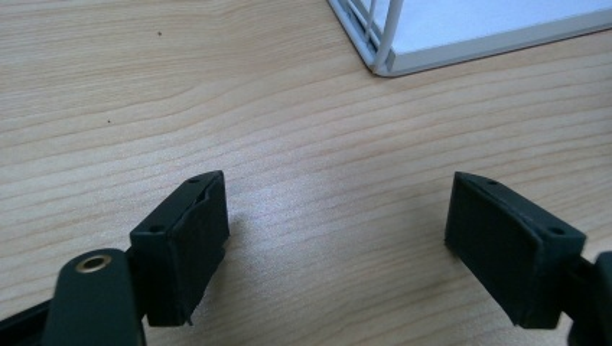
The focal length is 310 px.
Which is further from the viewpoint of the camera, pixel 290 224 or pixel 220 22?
pixel 220 22

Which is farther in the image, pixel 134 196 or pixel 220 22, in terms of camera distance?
pixel 220 22

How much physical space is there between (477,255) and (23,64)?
0.658ft

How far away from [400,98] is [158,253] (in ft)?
0.37

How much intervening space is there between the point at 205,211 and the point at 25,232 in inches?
3.08

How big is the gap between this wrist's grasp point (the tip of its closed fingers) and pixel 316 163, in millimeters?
14

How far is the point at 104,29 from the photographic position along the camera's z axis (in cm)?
15.8

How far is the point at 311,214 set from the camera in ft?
0.36

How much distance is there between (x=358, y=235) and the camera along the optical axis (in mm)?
105

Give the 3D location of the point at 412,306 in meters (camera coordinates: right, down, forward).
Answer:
(0.032, 0.040, 0.095)

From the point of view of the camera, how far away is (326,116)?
130 mm

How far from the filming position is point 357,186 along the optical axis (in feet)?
0.38

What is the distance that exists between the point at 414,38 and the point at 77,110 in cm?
14.8

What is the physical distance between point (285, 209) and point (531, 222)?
0.07 m

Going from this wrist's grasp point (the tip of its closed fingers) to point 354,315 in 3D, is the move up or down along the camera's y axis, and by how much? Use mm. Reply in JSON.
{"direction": "down", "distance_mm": 35}

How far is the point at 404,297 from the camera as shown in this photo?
0.10m

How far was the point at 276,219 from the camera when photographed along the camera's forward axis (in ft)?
0.35

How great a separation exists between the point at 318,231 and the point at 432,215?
40mm

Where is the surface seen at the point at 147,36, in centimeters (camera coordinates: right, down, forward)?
(-7.9, -6.8, 15.5)

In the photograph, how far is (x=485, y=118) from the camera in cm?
12.9

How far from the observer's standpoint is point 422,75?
0.14 meters

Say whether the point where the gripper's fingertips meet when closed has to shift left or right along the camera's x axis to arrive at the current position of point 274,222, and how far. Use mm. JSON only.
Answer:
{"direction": "left", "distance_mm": 20}

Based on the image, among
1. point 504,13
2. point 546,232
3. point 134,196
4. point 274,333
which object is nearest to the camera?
point 546,232

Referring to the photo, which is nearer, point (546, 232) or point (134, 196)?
point (546, 232)

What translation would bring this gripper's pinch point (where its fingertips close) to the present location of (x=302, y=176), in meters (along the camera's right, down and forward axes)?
(-0.011, -0.006, 0.003)

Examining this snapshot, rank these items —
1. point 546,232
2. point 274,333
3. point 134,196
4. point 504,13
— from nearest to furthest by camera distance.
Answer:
point 546,232, point 274,333, point 134,196, point 504,13

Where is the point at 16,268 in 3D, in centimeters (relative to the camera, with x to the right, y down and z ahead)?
(-9.3, 3.1, 10.0)
